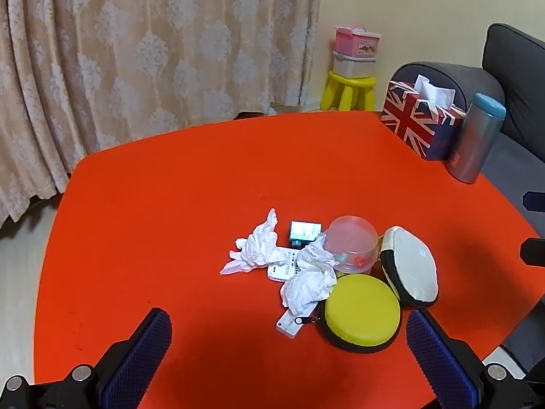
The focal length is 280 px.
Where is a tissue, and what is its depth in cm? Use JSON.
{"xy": [315, 279], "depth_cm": 24.0}
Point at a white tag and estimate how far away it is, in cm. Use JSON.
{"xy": [276, 271], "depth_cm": 27.9}
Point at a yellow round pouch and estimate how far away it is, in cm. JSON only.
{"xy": [358, 317], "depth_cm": 22.9}
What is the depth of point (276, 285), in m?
0.277
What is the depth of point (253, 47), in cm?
105.8
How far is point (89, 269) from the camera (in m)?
0.264
